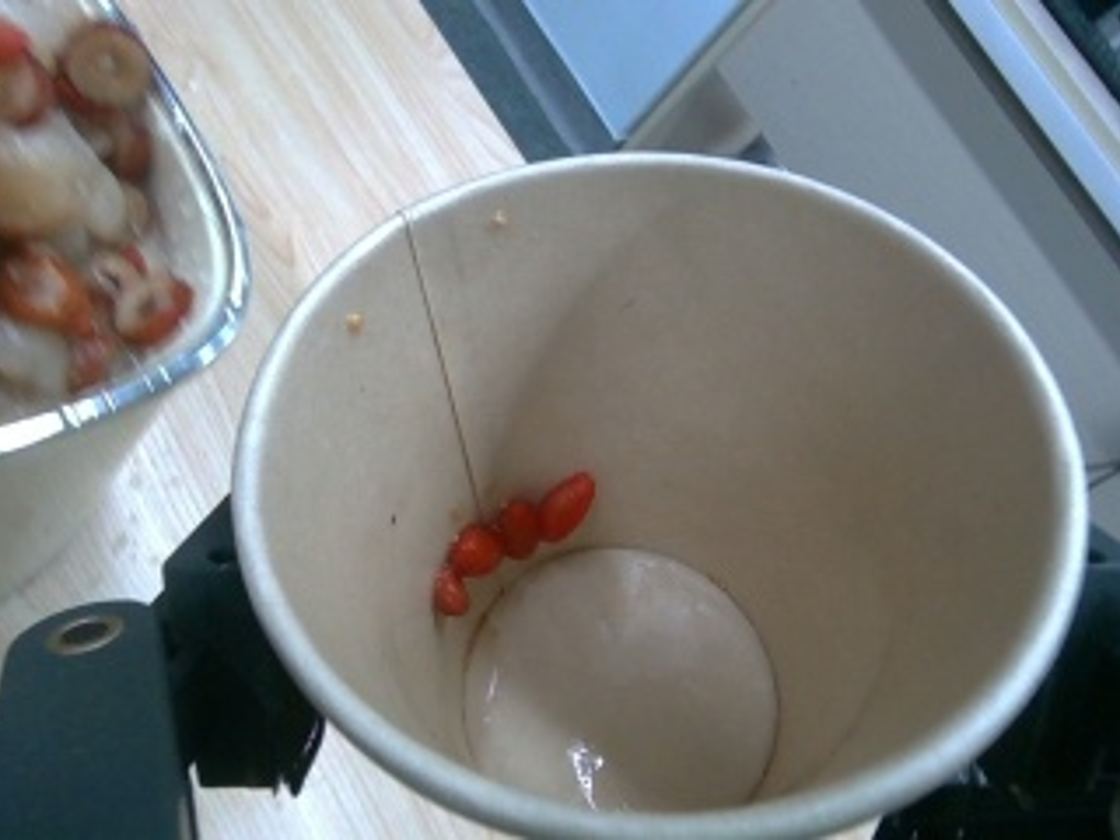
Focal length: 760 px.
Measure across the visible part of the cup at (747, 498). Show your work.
True size ≈ 7.4 cm
Endpoints: (236, 498), (1083, 498)
Apparent size = 1083 - 236 = 847 px
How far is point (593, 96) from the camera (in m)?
1.569
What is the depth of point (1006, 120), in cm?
112.0
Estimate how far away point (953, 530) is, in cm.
8.2
